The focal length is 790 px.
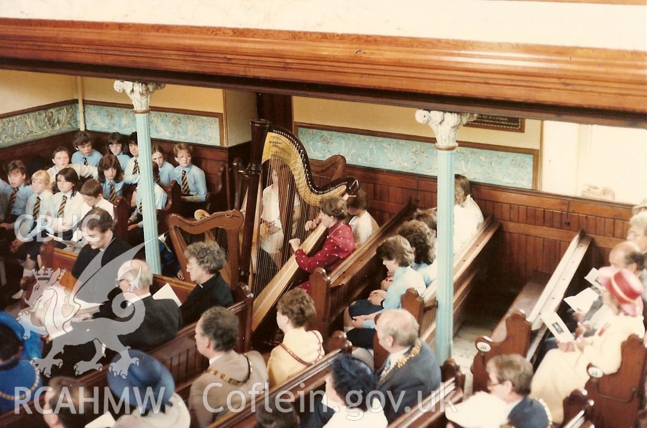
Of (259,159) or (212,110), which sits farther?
(212,110)

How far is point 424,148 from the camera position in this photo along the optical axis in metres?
8.31

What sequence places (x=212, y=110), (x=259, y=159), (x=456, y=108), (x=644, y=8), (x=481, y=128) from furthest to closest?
1. (x=212, y=110)
2. (x=481, y=128)
3. (x=259, y=159)
4. (x=456, y=108)
5. (x=644, y=8)

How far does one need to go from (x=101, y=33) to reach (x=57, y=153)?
8.93 feet

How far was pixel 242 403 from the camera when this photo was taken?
4469 mm

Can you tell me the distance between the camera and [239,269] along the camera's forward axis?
257 inches

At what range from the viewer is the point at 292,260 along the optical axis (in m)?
7.07

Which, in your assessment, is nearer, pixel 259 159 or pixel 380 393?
pixel 380 393

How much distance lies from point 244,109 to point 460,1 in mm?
5304

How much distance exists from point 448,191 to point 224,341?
1.78m

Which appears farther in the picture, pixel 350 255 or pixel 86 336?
pixel 350 255

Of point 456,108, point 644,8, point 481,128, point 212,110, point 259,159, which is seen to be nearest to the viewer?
point 644,8

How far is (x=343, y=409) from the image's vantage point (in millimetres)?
4184

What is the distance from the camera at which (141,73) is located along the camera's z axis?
249 inches

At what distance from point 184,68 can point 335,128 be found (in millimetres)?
3250

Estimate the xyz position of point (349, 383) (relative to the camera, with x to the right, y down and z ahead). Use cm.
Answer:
(13, 89, 416)

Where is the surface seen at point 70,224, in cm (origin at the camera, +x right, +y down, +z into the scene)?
(-250, 11, 778)

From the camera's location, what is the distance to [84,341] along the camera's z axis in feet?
17.3

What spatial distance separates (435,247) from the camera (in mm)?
6473

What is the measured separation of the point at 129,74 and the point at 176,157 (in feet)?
8.89

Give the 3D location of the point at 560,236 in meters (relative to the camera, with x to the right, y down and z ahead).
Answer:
(2.28, 0.22, 7.56)

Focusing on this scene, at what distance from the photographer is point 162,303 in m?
5.24

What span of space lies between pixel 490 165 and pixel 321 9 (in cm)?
336
